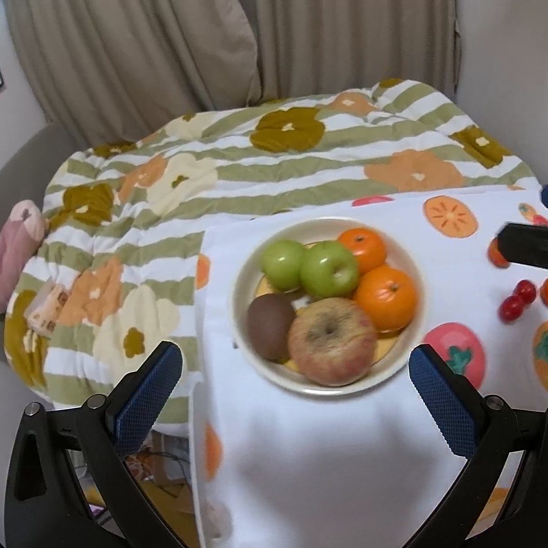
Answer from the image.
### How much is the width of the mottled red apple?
About 6.8 cm, judging by the image.

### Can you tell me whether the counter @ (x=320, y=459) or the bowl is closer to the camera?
The counter sits closer.

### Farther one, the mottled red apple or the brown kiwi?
That's the brown kiwi.

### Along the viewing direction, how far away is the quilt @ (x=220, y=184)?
71.7 cm or so.

